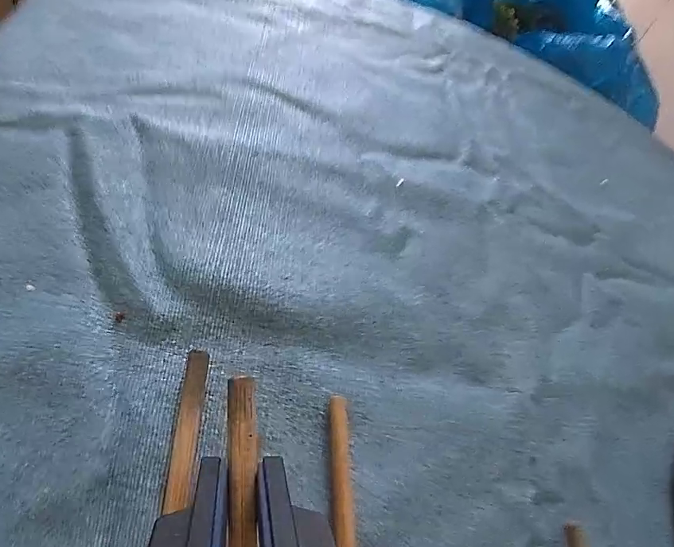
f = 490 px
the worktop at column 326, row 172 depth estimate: 226 millimetres
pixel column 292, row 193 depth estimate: 212 millimetres
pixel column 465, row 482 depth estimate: 170 millimetres
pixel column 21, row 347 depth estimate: 139 millimetres
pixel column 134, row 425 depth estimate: 140 millimetres
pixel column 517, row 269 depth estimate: 238 millimetres
